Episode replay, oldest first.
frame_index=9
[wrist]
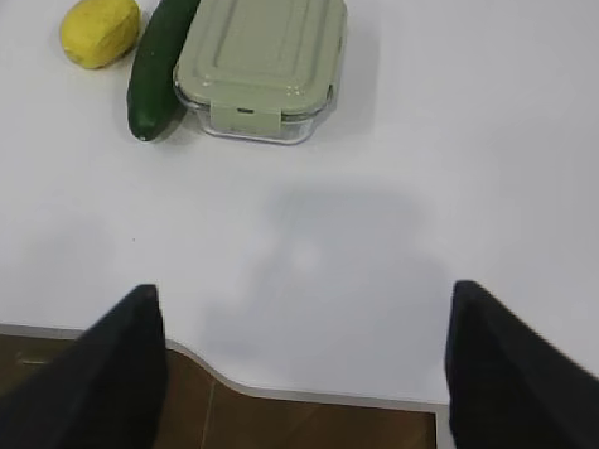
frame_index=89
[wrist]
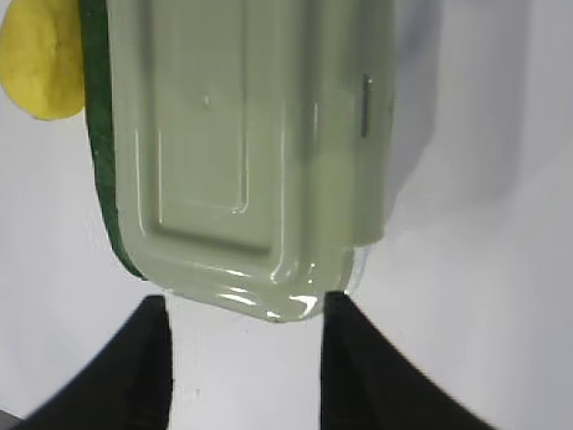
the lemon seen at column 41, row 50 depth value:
27.8 centimetres.
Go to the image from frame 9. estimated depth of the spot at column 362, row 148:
43.8 centimetres.
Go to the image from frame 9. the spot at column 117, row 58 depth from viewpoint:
48.0 centimetres.
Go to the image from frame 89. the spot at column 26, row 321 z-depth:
40.4 centimetres.
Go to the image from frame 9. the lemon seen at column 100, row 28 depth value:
45.0 centimetres.
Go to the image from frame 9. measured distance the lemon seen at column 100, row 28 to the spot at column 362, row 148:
21.0 centimetres.
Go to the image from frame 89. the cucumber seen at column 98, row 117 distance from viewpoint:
26.6 centimetres.
